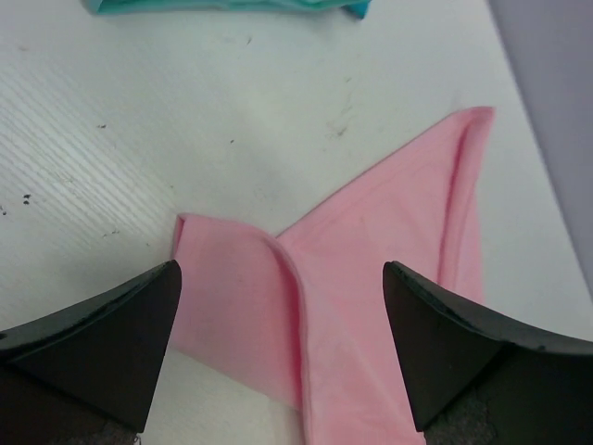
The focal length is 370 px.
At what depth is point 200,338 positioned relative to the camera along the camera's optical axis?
226mm

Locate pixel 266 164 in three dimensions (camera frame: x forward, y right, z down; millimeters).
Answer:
(250, -19, -43)

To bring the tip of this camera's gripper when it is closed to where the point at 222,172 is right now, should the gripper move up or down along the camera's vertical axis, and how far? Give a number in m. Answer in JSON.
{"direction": "up", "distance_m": 0.051}

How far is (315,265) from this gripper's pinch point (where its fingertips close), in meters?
0.131

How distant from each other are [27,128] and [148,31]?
84mm

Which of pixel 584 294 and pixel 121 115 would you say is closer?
pixel 121 115

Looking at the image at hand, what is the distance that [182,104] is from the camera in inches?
8.51

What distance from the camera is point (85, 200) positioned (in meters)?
0.188

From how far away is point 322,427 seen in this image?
286 mm

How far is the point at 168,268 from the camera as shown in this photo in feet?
0.448

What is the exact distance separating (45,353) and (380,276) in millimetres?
279

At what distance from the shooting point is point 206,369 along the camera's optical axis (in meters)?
0.229

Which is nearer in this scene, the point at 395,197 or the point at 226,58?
the point at 226,58

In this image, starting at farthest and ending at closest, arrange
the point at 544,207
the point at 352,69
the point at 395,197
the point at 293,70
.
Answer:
the point at 544,207
the point at 395,197
the point at 352,69
the point at 293,70

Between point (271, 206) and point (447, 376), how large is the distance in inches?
7.14

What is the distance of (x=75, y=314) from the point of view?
0.295 feet

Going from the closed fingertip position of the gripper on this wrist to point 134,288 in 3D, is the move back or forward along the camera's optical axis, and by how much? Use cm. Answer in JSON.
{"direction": "back", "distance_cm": 3.9}

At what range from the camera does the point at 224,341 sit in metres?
0.236

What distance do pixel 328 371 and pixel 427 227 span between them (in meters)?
0.168

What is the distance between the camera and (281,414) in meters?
0.263

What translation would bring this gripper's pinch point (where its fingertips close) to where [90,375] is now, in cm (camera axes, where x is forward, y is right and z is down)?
(-6.5, -4.3, 1.8)

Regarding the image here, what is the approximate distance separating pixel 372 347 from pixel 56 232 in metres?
0.253

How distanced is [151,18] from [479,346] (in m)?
0.228

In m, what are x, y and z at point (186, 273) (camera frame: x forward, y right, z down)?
(0.220, -0.065, 0.029)

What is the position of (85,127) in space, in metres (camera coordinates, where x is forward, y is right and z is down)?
(0.187, -0.109, -0.052)

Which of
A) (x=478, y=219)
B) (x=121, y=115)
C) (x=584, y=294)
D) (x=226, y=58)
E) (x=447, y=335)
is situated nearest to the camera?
(x=447, y=335)

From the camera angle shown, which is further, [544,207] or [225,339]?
[544,207]
